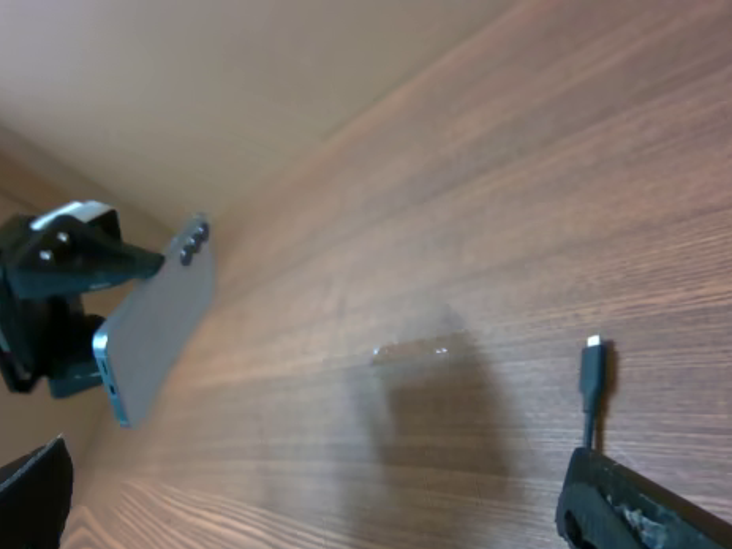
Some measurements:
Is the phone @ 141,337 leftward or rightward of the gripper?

Left.

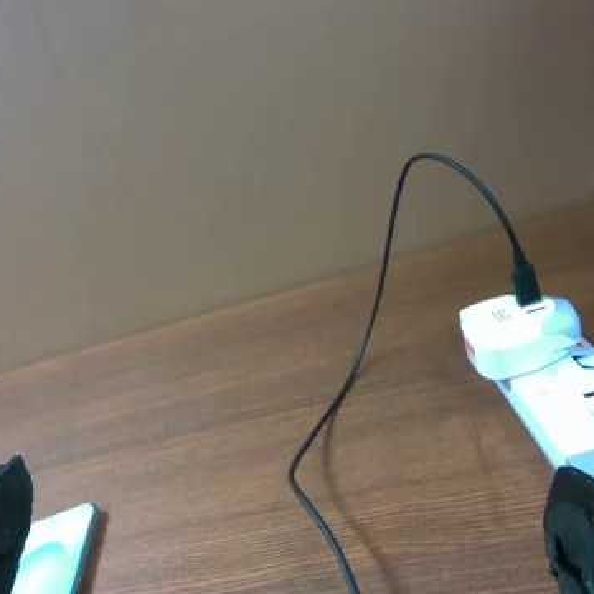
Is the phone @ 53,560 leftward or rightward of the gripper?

Left.

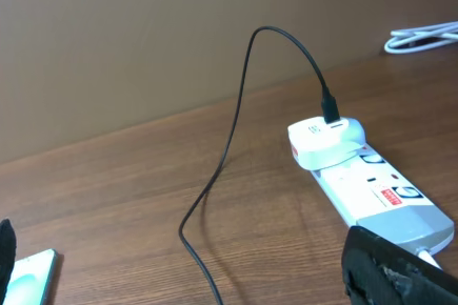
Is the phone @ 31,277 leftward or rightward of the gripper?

Left.

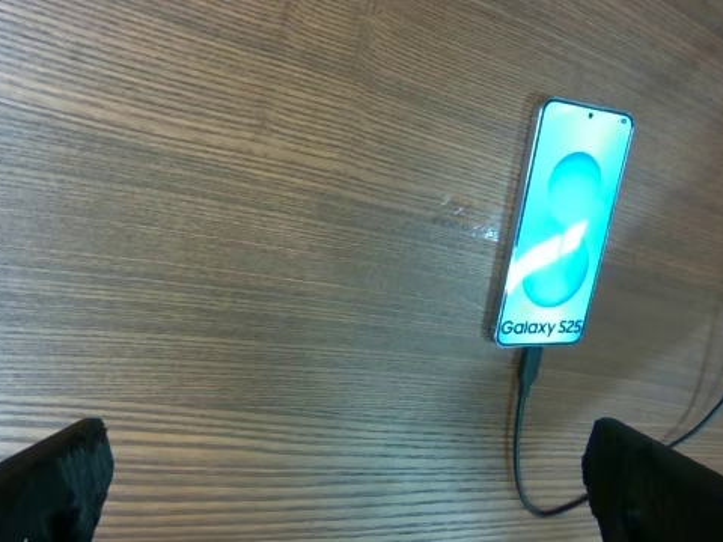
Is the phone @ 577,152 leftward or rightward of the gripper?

Right.

